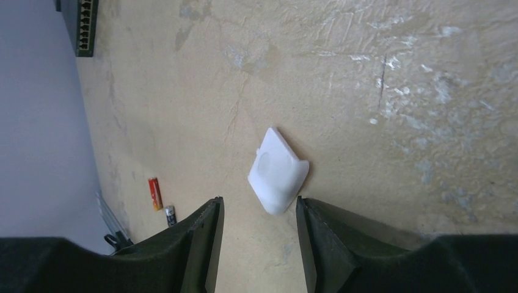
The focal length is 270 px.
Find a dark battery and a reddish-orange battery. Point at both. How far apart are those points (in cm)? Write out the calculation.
Dark battery: at (170, 209), depth ≈ 31.4 cm
Reddish-orange battery: at (153, 181), depth ≈ 33.7 cm
Difference across the image ≈ 4.2 cm
Depth difference = 33.7 - 31.4 = 2.3 cm
Straight-line distance = √(difference across the image² + depth difference²) = √(4.2² + 2.3²) = 4.8 cm
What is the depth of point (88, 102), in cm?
58.3
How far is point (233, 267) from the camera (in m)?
0.237
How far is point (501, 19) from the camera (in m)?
0.079
